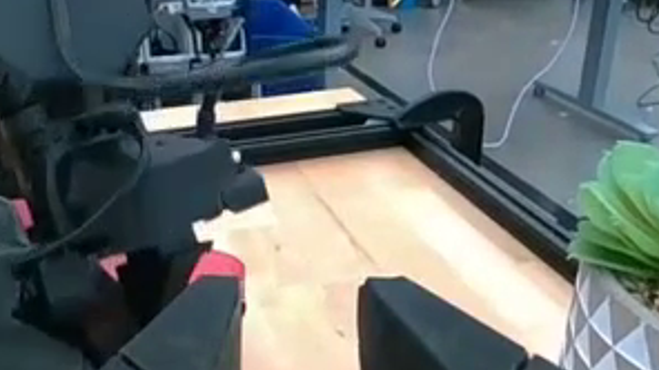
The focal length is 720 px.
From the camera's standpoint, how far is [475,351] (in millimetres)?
80

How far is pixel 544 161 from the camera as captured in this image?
2710 mm

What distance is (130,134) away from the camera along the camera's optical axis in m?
0.30

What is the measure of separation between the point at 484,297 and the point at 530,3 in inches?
186.45

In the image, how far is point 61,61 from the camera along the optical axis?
0.826 feet

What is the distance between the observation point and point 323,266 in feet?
1.73

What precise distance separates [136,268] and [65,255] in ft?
0.15

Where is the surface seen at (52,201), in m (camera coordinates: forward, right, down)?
(0.305, -0.122, 0.007)

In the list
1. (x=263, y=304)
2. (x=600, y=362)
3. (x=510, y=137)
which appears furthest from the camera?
(x=510, y=137)

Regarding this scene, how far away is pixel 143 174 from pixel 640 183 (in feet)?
0.65

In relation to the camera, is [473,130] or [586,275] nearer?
[586,275]

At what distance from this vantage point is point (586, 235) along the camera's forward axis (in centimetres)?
30.6

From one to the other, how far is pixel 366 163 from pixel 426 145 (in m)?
0.06

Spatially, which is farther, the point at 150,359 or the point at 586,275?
the point at 586,275

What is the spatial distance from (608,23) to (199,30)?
171.7cm

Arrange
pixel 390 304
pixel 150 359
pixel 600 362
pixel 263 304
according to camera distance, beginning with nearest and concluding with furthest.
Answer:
pixel 150 359
pixel 390 304
pixel 600 362
pixel 263 304

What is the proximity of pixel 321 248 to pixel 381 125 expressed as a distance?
0.705ft

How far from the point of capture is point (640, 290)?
0.29 metres

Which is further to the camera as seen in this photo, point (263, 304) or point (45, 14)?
point (263, 304)

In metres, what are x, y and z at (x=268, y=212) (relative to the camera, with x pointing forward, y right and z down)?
(0.598, -0.053, 0.023)

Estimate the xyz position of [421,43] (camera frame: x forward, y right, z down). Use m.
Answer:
(4.110, 0.493, -0.786)

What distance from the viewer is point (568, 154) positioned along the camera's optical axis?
2.76 meters

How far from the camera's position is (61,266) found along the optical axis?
0.31m
